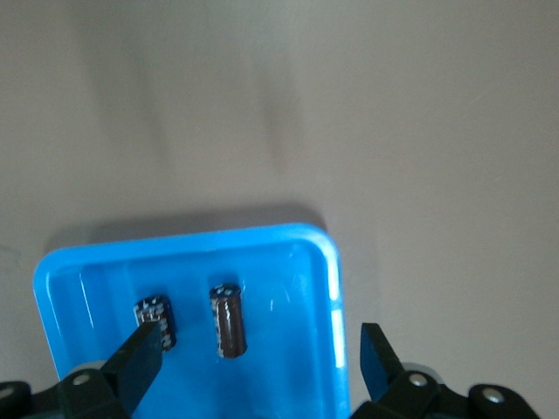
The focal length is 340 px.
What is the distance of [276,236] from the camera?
280 millimetres

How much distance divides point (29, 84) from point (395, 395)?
0.342m

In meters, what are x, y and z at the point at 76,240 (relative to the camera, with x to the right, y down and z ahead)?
(-0.190, 0.025, 0.311)

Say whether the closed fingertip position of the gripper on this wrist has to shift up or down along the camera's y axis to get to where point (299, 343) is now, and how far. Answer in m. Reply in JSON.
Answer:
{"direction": "down", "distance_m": 0.068}

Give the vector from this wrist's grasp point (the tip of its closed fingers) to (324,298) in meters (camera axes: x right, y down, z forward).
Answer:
(0.048, 0.014, 0.138)

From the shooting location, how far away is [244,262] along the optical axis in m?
0.317

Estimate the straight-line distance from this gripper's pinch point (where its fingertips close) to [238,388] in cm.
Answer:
22.0

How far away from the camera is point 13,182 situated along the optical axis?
297 mm

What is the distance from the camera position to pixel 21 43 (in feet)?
0.889

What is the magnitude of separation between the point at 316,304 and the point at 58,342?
23.6 cm

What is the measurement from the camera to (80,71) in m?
0.277

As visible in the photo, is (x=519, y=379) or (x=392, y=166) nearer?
(x=392, y=166)

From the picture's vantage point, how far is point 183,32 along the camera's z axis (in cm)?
27.3

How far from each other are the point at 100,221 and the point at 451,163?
1.057 ft

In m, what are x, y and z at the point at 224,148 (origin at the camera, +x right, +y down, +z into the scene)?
(-0.051, -0.056, 0.296)

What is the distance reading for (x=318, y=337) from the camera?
33.5 cm

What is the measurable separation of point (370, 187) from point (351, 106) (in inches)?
2.90

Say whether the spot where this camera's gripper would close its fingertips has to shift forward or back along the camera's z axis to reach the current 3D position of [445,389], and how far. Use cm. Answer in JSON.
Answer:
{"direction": "back", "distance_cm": 6.1}

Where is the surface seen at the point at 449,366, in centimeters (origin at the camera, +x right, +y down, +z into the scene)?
(17.5, 16.0, 35.1)

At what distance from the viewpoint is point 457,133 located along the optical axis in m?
0.299

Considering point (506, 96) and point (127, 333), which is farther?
point (127, 333)

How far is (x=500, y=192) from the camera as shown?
31.1 cm

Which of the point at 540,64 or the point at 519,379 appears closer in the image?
the point at 540,64

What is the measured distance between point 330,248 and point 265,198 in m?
0.074

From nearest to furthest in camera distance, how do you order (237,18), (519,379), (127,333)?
(237,18) → (127,333) → (519,379)

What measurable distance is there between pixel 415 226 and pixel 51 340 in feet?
1.129

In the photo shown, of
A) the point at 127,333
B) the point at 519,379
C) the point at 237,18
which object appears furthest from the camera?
the point at 519,379
